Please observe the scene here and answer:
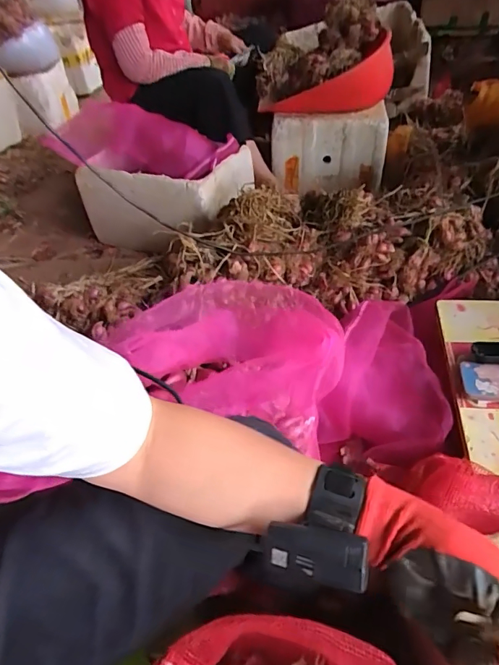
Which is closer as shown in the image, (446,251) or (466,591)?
(466,591)

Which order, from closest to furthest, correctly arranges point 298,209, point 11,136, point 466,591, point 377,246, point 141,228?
point 466,591
point 377,246
point 298,209
point 141,228
point 11,136

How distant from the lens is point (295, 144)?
152.7 centimetres

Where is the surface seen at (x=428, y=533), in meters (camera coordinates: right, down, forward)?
(0.124, 0.140, 0.309)

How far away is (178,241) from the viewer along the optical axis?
1.08m

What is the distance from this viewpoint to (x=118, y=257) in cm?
151.9

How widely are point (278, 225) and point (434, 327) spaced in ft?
1.45

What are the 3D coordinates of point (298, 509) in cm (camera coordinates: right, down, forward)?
(3.6, 13.2, 33.4)

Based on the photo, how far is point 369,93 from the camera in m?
1.42

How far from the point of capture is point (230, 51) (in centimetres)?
156.4

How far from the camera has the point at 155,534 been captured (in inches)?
15.23

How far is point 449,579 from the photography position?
0.968 ft

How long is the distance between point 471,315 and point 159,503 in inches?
30.54

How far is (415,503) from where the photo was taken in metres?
0.33

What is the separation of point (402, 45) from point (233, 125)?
2.699 ft

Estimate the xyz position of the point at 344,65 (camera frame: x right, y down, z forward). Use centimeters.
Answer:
(28.9, -80.9, 137.2)

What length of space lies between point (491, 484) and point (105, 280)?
1.01m

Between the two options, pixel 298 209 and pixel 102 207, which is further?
pixel 102 207

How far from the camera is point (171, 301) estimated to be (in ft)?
3.56

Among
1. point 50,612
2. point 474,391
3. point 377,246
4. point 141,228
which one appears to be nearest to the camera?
point 50,612

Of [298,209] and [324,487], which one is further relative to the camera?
[298,209]

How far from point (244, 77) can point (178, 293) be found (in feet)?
3.16

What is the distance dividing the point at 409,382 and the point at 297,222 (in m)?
0.53
